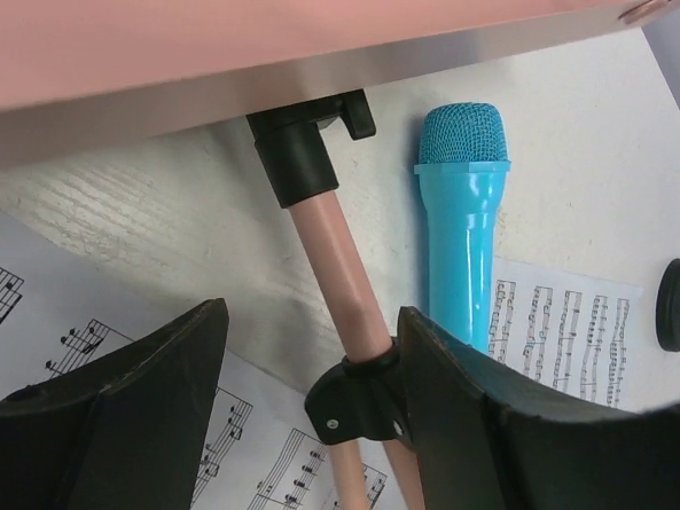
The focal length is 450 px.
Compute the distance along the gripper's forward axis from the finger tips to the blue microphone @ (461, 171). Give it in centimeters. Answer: 8.9cm.
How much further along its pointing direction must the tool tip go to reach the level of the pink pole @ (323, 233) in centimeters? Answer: 2.1cm.
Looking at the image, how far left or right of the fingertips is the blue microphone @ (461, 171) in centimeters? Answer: Right by 6.8cm.
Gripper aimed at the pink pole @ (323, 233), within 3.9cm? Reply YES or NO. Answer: YES.
